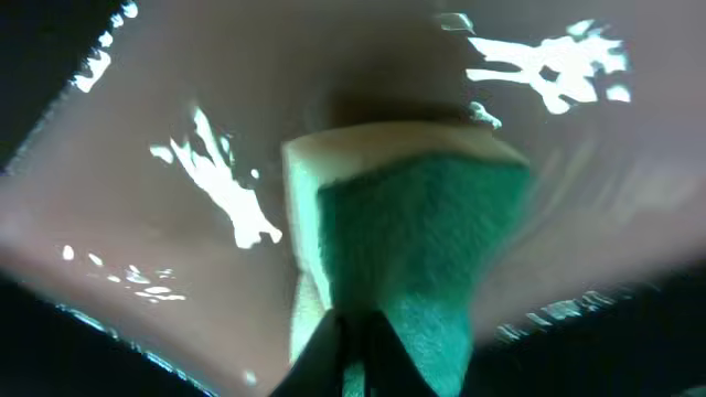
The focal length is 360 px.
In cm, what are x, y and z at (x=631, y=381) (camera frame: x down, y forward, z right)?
(6.0, 11.7, 9.2)

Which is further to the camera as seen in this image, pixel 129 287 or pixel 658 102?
pixel 129 287

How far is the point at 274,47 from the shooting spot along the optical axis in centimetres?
9.8

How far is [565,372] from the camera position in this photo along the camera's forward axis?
132 mm

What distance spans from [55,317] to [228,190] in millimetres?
106

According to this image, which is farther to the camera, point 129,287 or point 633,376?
point 129,287

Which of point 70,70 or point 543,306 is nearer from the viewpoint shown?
point 70,70

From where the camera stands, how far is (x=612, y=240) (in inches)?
4.94

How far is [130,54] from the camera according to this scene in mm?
100

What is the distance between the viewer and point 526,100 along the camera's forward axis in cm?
10.2

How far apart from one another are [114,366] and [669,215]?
9.08 inches

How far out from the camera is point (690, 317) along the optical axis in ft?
0.390

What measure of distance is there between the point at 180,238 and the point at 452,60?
0.113 m

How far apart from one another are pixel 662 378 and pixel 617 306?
2.8cm

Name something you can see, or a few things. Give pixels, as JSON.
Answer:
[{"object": "sponge", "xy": [410, 238]}]

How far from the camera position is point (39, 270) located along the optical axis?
14.7 centimetres

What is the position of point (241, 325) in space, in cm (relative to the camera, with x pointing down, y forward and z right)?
(5.7, 16.1, -5.1)

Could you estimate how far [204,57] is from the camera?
100mm
